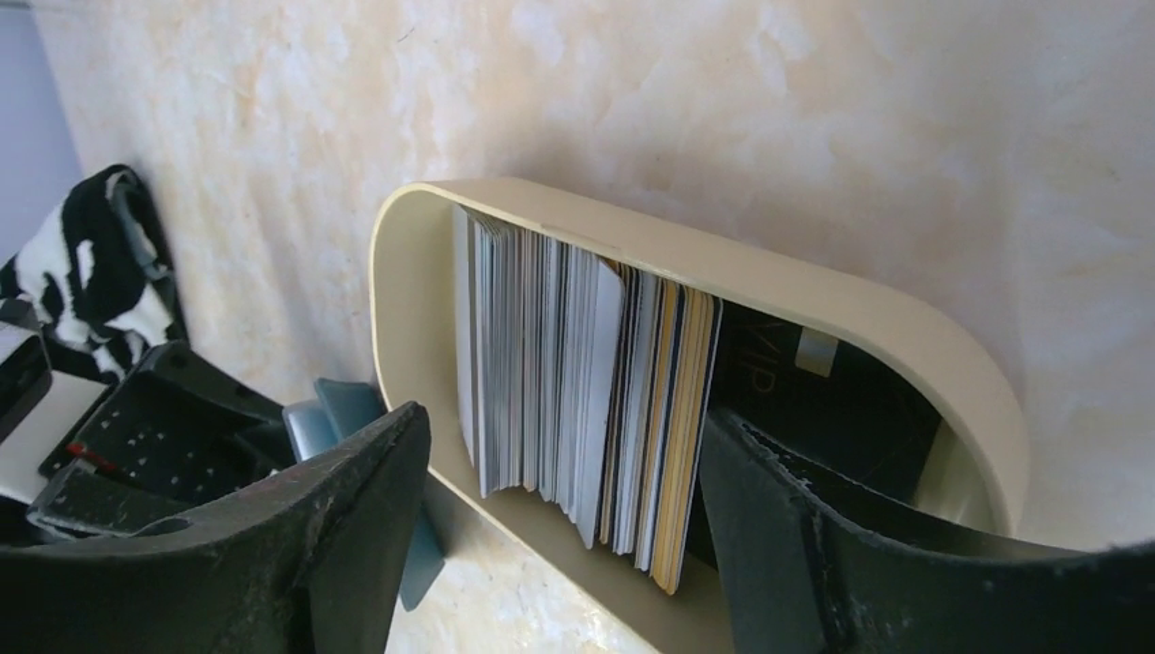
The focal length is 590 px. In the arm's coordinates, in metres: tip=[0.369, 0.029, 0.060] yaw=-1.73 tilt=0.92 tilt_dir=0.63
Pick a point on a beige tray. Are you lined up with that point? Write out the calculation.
Beige tray: at (828, 300)
Going straight down, the gripper lands at: (589, 400)
Offset right in the picture: about 0.057 m
Offset up in the picture: about 0.036 m
Picture right, in the arm's axes = (cos(yaw), sin(yaw)) = (cos(-1.73), sin(-1.73)) = (-0.159, -0.987)
Picture up, in the arm's axes = (-sin(yaw), cos(yaw)) = (0.987, -0.159)
Move = offset right * picture right + offset up * picture up = 0.057 * (-0.159, -0.987) + 0.036 * (0.987, -0.159) = (0.026, -0.062) m
New position = tip + move = (0.369, 0.029) + (0.026, -0.062) = (0.395, -0.033) m
Distance to move = sqrt(0.026^2 + (-0.062)^2) = 0.067 m
Lined up (within 0.02 m)? 0.067 >= 0.02, so no
